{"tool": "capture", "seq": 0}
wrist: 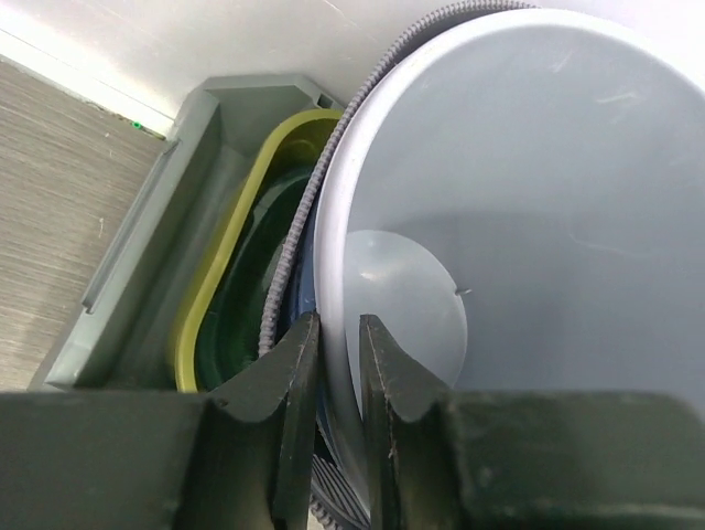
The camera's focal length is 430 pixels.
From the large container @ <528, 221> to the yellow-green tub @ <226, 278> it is 20.9 cm.
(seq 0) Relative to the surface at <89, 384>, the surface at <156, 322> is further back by 6.8 cm.
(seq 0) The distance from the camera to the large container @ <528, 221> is 26.3 cm.
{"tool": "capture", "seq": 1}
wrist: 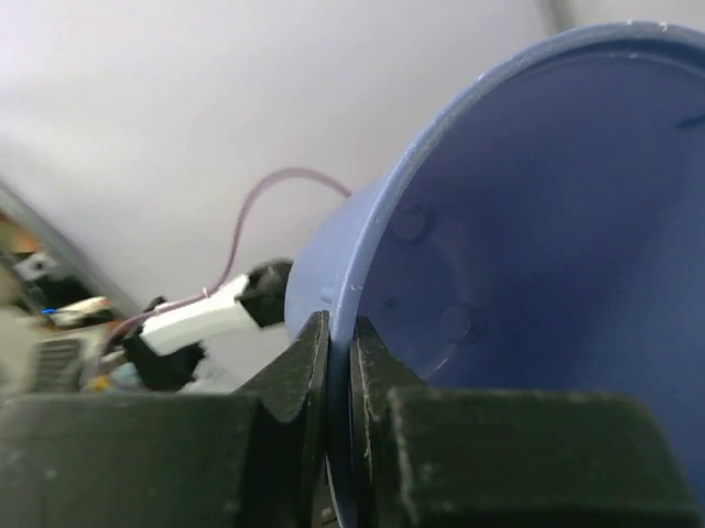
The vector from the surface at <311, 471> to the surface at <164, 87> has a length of 83.4 cm.
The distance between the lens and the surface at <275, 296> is 52.5 cm.
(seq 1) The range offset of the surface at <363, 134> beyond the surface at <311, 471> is 74.2 cm.
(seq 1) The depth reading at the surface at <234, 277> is 93.8 cm.
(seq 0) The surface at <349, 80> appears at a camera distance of 35.0 cm.
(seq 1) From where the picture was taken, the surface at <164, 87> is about 75.7 cm away.
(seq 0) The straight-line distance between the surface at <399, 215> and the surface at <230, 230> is 12.1 cm.
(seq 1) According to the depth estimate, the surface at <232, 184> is 84.7 cm from the camera.
